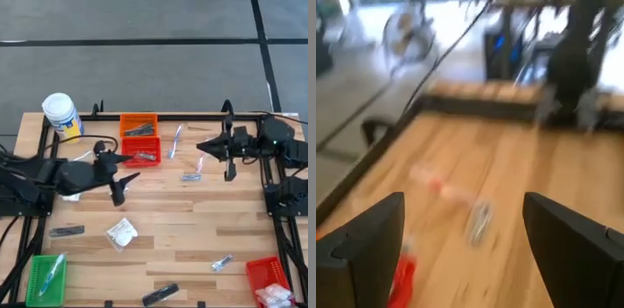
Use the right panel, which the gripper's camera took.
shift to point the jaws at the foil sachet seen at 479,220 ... 4.8 cm to the right; 19.7 cm down
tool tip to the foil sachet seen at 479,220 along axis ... 29.4 cm
